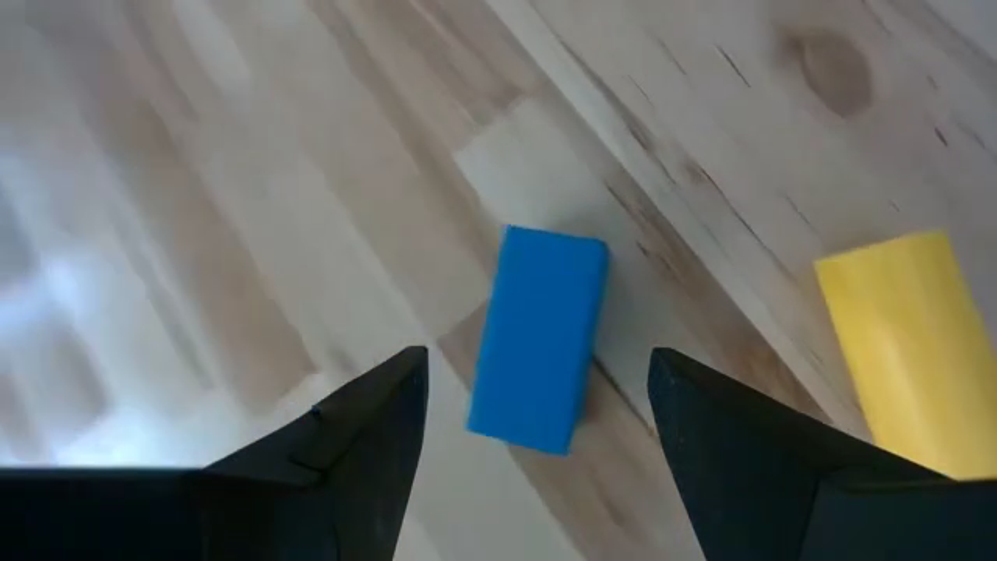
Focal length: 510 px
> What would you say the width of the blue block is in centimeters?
Roughly 3.1 centimetres
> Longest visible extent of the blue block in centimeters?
Roughly 6.0 centimetres
